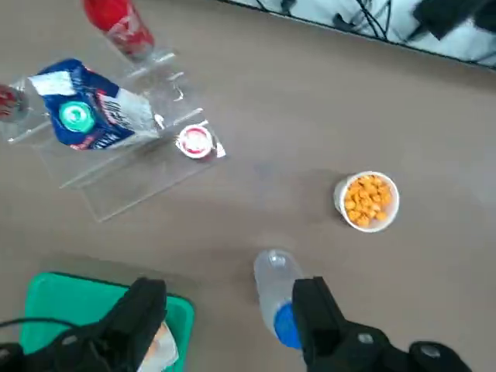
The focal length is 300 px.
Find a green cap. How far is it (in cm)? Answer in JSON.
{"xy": [74, 114], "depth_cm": 32.9}
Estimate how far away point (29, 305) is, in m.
0.600
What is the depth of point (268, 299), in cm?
45.1
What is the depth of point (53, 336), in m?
0.622
